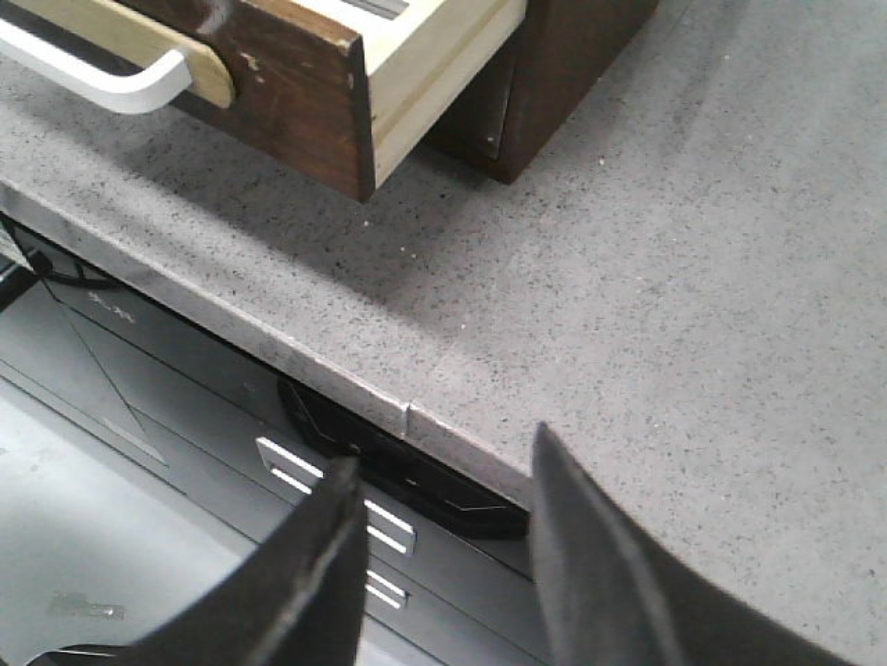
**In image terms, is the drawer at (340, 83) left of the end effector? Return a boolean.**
true

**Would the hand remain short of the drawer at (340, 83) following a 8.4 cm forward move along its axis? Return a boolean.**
true

